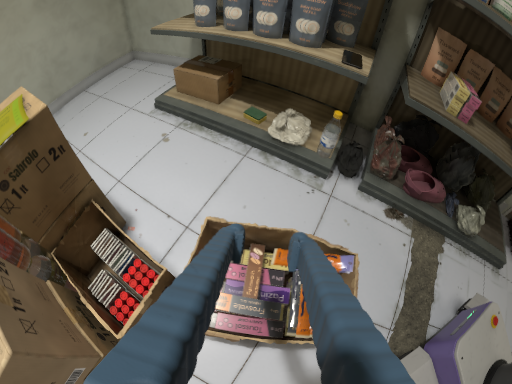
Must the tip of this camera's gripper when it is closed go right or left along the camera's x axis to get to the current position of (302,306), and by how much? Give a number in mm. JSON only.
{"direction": "right", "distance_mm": 104}

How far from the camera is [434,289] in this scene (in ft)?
2.186

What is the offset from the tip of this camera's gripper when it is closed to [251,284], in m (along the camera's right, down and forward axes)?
(-0.025, 0.161, 0.254)

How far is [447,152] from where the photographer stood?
0.868 meters

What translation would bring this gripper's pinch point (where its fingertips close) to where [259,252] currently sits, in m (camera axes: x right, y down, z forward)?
(-0.004, 0.089, 0.304)

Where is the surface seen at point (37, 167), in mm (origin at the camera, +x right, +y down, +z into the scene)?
(-509, -57, 364)

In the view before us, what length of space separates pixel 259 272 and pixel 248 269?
0.096 ft

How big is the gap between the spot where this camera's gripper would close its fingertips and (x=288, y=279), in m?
0.458

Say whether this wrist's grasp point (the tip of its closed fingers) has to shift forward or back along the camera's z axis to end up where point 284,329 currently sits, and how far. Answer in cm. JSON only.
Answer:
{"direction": "forward", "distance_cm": 25.8}

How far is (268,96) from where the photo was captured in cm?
117.3

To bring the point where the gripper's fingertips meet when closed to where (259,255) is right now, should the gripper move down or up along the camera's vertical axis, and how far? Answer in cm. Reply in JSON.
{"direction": "down", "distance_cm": 9.6}

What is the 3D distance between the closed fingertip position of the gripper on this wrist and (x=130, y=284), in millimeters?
434

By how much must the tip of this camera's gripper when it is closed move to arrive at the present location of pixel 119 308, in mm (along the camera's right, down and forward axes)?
(-372, 235, 184)

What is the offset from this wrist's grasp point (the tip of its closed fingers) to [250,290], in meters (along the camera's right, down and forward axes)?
(-0.027, 0.174, 0.244)

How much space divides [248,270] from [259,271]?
0.028 meters

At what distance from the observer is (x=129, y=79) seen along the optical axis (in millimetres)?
1397

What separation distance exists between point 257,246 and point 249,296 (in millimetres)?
138

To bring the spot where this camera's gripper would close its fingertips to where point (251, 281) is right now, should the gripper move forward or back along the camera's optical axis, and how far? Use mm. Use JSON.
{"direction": "forward", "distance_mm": 258}

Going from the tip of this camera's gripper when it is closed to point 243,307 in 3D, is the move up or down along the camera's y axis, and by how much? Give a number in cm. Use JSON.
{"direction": "down", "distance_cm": 20.7}

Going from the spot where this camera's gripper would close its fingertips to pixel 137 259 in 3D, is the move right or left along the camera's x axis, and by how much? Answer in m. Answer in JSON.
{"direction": "left", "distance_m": 0.332}
